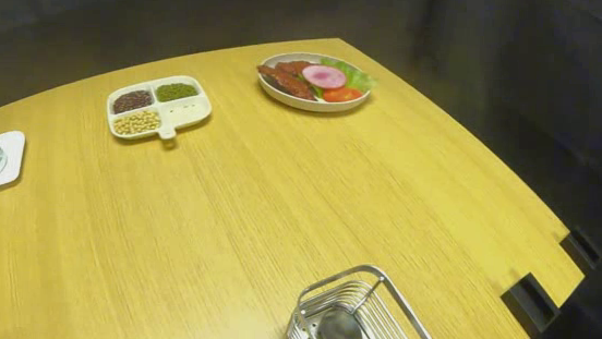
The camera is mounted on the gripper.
Q: What is the distance between the camera and the spot at pixel (529, 161)? Use mm. A rough figure will do. Digits only.
A: 733
Q: Let me know the depth of the spot at pixel (137, 8). Use mm. A rough figure will do. Digits only.
A: 579
Q: The spot at pixel (317, 45) is how far from the spot at pixel (529, 161)? Use mm. A rough figure will do. Digits only.
A: 611
Q: Now determine: the spot at pixel (297, 182) or the spot at pixel (143, 108), which is farther from the camera?
A: spot at pixel (143, 108)
Q: Verify: the spot at pixel (317, 45) has smaller depth from the camera than the spot at pixel (388, 202).
A: no
Q: please estimate depth for the spot at pixel (428, 226)
Use mm. A rough figure will do. Digits only.
A: 411
